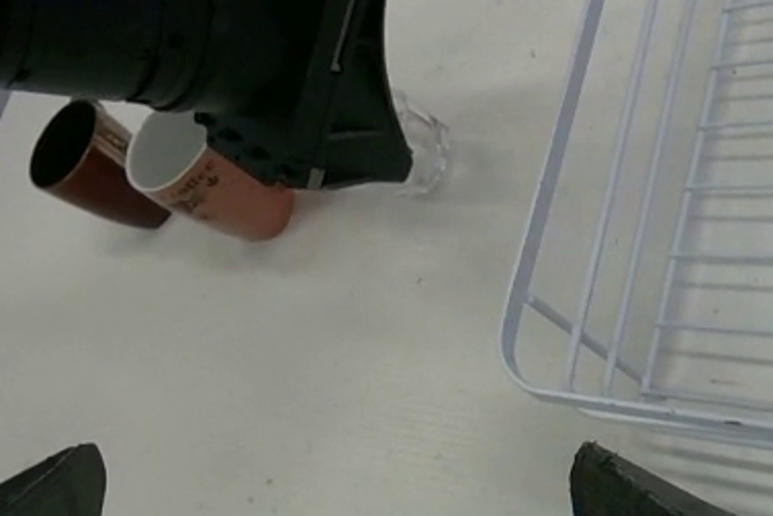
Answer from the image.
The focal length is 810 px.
Query: After spinning the image a full circle, would the dark brown mug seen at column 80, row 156 lie right or left of centre?
Result: Left.
Query: Which image half, left or right, should the arm drop a lid in so it is on the other side from the salmon-pink cup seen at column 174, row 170?
Result: Right.
Query: Suppose the image is cut in two down the middle and only the left piece is saved. Is the dark brown mug in the saved piece?
Result: Yes.
Query: Suppose a hand presses on the camera-view right side of the salmon-pink cup and shoves it sideways; will the salmon-pink cup go toward the gripper or away from the gripper?
Result: Away from the gripper.
